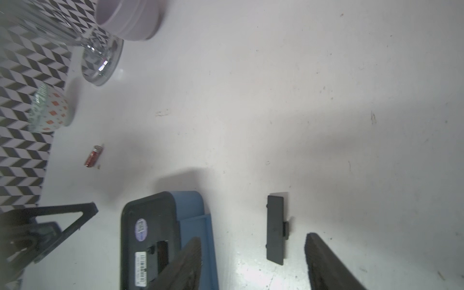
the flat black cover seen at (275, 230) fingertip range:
66 millimetres
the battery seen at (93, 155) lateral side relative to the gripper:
left
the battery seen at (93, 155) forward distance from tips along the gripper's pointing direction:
211 millimetres
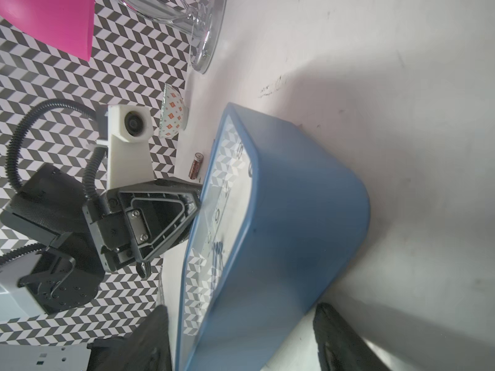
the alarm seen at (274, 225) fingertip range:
52 millimetres
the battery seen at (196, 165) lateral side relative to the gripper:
left
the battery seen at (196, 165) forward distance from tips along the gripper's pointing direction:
216 millimetres
